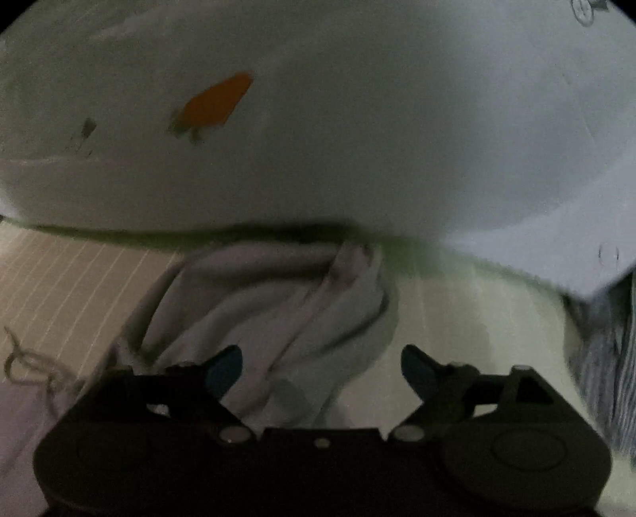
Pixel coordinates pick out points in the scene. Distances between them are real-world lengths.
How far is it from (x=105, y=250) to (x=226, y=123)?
0.220m

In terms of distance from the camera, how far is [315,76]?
0.153 m

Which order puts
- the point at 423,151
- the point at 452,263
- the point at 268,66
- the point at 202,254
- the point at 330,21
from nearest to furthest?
the point at 330,21, the point at 268,66, the point at 423,151, the point at 202,254, the point at 452,263

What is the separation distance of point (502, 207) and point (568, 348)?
6.94 inches

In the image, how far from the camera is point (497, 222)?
0.855 feet

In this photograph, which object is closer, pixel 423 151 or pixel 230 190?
pixel 423 151

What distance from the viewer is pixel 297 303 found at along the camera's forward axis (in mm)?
207

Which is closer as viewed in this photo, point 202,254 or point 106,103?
point 106,103

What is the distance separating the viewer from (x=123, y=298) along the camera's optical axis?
0.762 feet

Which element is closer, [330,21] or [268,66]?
[330,21]

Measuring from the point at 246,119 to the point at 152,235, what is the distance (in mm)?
193

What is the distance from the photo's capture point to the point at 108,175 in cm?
22.4

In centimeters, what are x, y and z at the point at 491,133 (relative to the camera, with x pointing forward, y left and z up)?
(17.9, -12.8, 10.7)

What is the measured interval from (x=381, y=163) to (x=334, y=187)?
45mm

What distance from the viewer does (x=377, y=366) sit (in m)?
0.218

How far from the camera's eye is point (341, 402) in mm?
191

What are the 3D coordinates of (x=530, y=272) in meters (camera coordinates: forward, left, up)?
(0.296, -0.253, 0.002)

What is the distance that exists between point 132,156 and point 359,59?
20.2 cm

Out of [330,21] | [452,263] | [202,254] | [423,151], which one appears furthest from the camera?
[452,263]

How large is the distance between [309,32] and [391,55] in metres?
0.051

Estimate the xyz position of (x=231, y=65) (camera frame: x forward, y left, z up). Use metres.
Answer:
(0.142, 0.057, 0.129)

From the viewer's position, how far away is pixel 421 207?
9.99 inches

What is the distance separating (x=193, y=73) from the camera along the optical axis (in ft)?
0.474
